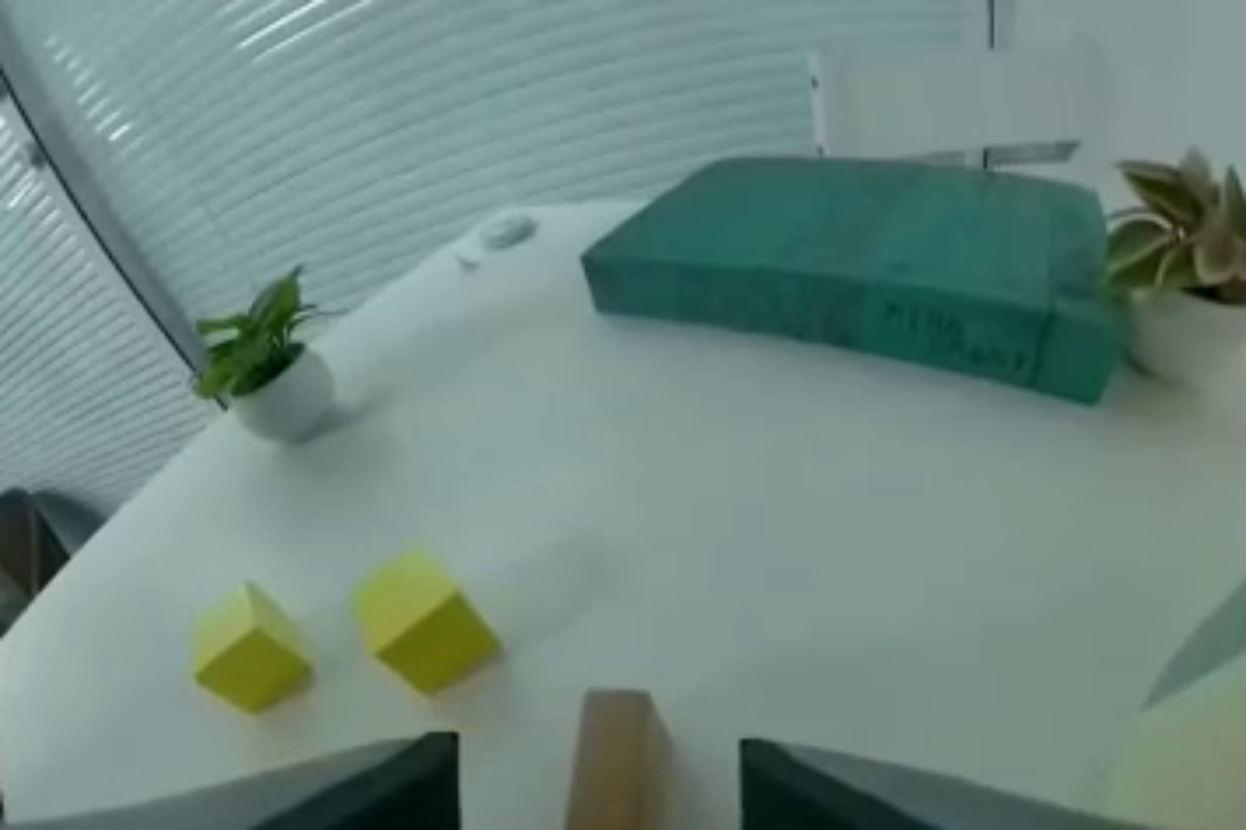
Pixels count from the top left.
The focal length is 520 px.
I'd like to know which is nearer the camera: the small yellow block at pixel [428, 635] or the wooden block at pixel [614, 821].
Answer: wooden block
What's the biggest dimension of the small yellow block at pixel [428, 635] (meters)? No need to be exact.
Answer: 0.04
